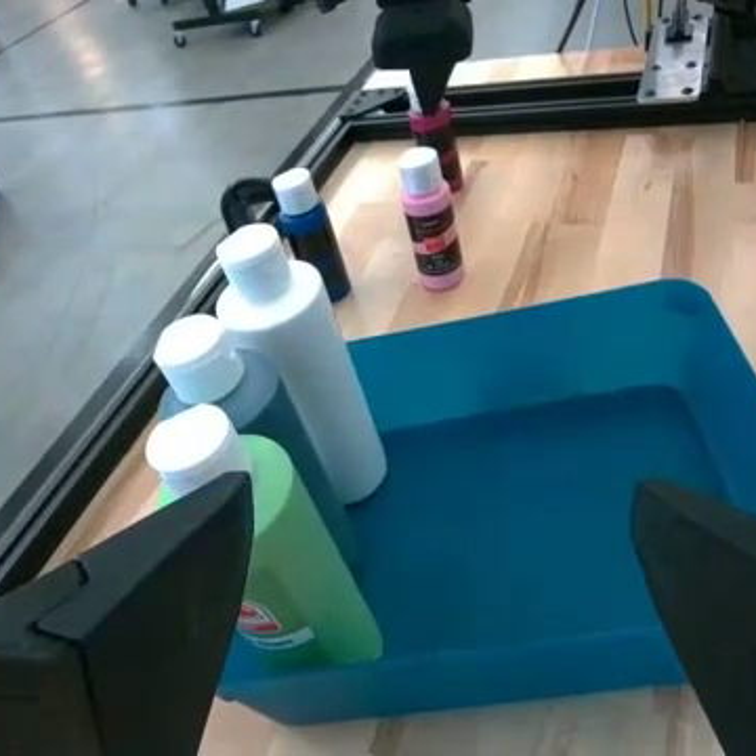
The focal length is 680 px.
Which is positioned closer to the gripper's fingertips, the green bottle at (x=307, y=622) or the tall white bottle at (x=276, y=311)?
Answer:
green bottle
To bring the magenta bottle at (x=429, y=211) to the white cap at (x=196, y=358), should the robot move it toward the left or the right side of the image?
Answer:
left
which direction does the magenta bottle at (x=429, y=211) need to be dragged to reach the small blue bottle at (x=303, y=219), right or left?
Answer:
left
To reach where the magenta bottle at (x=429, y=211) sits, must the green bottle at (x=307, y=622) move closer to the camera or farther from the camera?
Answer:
farther
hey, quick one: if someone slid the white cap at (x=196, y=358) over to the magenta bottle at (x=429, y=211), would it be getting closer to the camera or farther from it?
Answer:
farther
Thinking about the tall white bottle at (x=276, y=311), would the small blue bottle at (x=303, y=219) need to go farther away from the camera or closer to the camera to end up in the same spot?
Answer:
closer
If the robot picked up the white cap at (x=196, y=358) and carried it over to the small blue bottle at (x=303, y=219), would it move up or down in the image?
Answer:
up
